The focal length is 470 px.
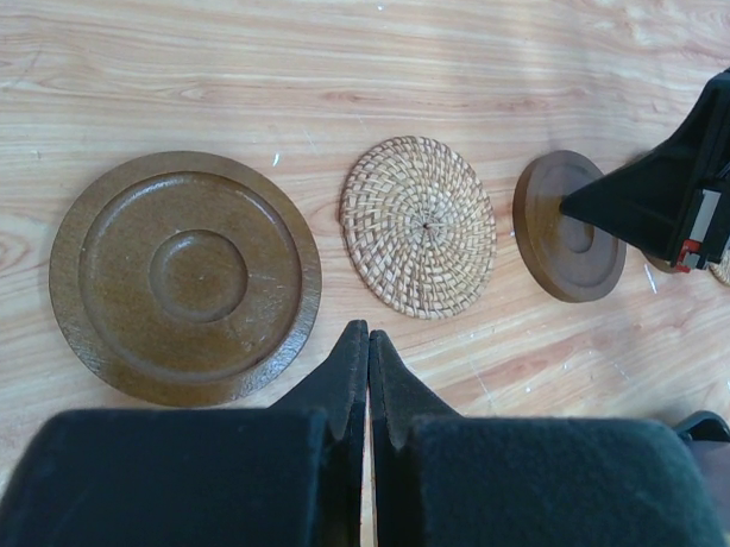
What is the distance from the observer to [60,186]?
0.186 m

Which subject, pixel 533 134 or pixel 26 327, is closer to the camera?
pixel 26 327

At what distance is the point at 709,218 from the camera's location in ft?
0.776

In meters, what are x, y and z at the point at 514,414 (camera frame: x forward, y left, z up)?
(0.284, -0.092, -0.087)

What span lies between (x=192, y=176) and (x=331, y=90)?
0.096 meters

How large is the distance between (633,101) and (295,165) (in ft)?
1.096

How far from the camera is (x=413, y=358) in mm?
254

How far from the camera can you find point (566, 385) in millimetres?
310

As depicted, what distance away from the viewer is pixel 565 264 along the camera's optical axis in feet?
1.032

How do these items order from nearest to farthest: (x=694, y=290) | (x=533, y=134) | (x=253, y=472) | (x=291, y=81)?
(x=253, y=472), (x=291, y=81), (x=533, y=134), (x=694, y=290)

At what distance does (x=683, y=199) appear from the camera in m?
0.252

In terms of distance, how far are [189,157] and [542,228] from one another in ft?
0.736

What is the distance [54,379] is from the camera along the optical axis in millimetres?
175

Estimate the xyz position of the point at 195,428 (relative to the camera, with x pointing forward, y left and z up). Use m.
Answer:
(0.034, 0.012, -0.011)

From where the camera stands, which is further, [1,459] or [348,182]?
[348,182]

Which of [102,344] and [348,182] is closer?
[102,344]

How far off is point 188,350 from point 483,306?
173 mm

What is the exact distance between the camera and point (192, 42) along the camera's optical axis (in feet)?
0.726

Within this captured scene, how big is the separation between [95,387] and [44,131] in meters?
0.104

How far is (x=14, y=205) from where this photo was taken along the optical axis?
0.583 feet

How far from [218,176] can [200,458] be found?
0.631 ft

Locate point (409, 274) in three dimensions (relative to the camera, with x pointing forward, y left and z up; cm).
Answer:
(25.5, -2.4, 0.0)

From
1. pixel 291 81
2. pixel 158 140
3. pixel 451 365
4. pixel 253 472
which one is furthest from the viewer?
pixel 451 365
